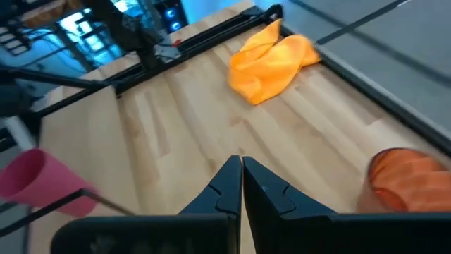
Which horizontal and vertical shift centers the end effector on the magenta cup near (38, 180)?
Move 26.6 cm left and 12.3 cm down to align with the magenta cup near (38, 180).
how far ahead of the gripper tips is the magenta cup near (38, 180) along its axis
17.0 cm from the fingertips.
